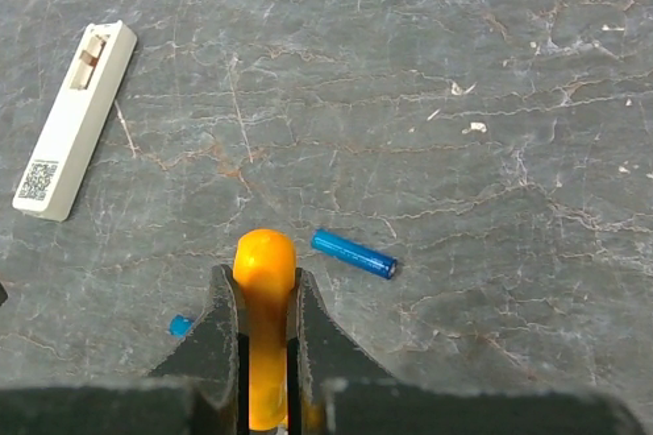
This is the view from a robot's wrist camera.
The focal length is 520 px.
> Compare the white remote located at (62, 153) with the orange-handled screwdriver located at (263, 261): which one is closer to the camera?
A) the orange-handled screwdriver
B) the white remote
A
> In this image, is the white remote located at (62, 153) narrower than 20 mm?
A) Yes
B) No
B
